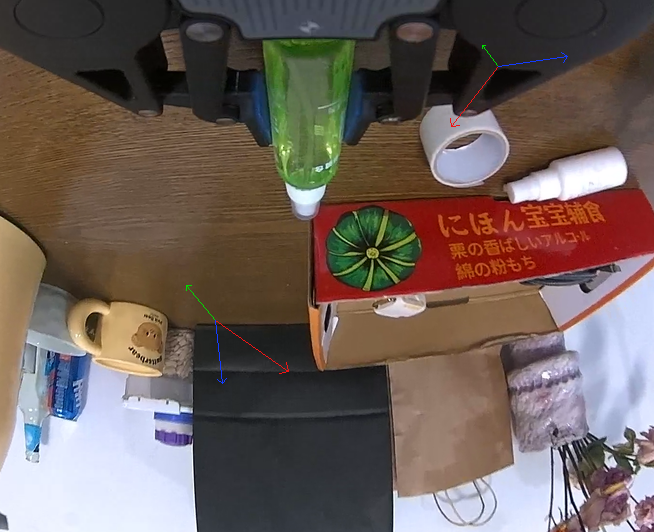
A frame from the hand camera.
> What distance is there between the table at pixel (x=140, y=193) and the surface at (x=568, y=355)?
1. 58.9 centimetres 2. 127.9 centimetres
1.
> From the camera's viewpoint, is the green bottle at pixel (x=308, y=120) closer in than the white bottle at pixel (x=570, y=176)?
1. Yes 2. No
1.
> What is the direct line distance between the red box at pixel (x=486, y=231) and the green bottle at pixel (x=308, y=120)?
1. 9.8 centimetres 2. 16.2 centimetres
2.
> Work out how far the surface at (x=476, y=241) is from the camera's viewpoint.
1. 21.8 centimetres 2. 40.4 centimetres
1.
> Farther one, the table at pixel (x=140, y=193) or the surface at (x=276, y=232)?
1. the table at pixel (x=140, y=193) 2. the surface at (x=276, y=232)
2.
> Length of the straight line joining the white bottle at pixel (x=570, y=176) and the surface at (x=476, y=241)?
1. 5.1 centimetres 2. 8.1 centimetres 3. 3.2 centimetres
2.
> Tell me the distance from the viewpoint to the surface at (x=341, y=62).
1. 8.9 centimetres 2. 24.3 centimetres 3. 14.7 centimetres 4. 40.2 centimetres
1.
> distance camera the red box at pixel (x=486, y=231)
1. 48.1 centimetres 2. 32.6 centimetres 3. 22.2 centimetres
3.
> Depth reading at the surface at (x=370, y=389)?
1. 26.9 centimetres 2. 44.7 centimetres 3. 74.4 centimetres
2.
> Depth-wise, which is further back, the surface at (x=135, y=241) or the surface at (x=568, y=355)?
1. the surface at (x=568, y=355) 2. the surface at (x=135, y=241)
1.
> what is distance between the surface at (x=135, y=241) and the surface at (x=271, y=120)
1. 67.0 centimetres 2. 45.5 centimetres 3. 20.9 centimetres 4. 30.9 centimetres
3.
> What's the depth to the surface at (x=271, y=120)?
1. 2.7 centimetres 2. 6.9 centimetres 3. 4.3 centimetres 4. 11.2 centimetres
4.
